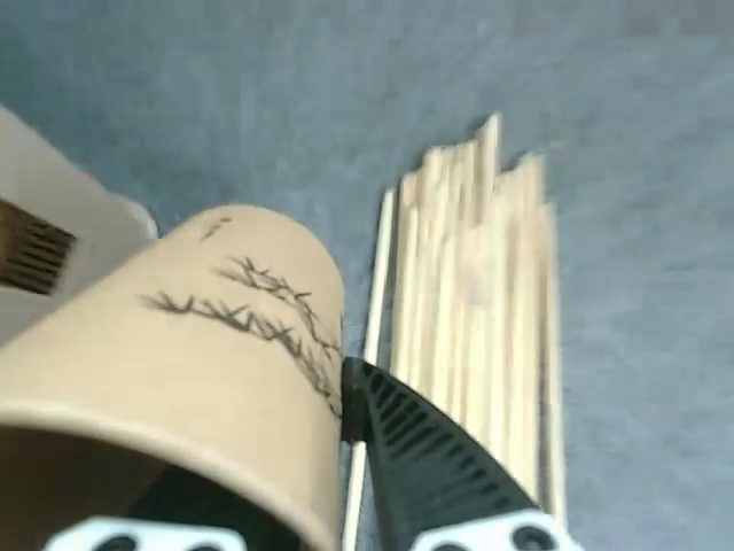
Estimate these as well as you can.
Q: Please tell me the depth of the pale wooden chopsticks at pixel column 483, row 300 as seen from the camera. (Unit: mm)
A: Roughly 244 mm
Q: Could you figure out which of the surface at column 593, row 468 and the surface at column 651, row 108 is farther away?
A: The surface at column 651, row 108
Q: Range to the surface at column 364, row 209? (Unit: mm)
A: Roughly 250 mm
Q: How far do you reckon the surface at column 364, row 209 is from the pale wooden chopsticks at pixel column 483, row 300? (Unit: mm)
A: Roughly 72 mm
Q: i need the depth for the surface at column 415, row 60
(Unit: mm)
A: Roughly 265 mm
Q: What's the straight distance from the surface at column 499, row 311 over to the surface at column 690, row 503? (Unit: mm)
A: Roughly 120 mm
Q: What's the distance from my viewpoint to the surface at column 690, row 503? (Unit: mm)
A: Roughly 233 mm
